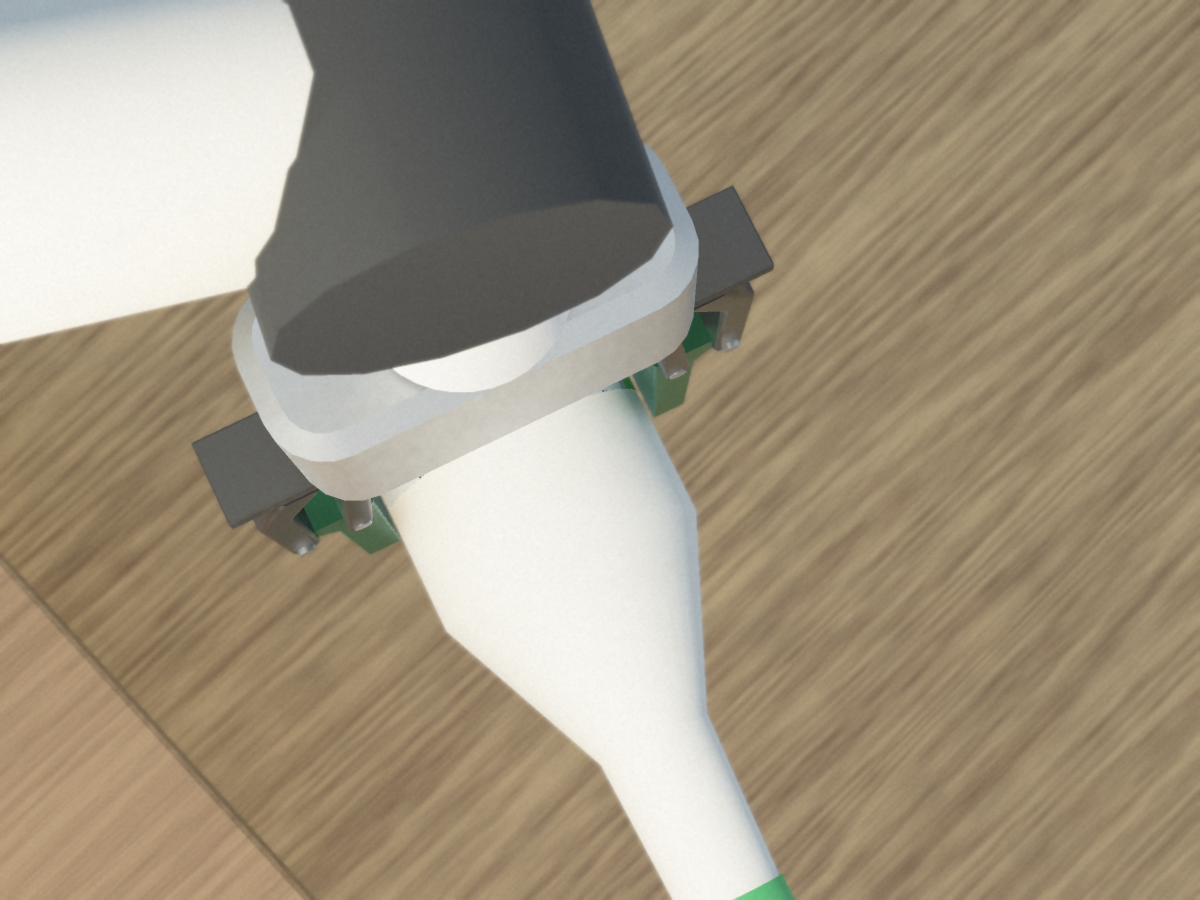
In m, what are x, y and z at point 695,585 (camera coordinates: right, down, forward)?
(0.026, 0.036, 0.620)

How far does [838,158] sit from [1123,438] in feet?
0.982

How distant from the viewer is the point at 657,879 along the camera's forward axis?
1.634m

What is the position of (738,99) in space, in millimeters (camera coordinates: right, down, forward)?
(106, -267, 1756)

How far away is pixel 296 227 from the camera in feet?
1.024

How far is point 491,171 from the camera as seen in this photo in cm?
30.6

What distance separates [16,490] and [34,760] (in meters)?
0.815

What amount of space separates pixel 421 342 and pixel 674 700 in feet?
0.904

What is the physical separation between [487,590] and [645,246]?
27.1cm

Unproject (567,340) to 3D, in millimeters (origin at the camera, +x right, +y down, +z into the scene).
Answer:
(-6, -22, 456)

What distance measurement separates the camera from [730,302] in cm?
52.8

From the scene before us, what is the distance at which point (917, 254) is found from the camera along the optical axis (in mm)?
1732

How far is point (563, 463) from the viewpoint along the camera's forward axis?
59.9cm

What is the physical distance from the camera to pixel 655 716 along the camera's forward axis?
1.988 ft

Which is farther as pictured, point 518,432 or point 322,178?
point 518,432

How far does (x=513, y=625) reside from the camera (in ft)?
1.975

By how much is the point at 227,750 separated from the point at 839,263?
57.6 centimetres

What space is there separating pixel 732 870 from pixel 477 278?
1.018 ft

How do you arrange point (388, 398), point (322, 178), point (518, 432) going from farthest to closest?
point (518, 432), point (388, 398), point (322, 178)

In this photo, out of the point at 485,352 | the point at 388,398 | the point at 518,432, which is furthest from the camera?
the point at 518,432

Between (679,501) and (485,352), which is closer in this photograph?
(485,352)

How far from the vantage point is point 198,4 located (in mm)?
311

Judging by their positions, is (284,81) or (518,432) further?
(518,432)
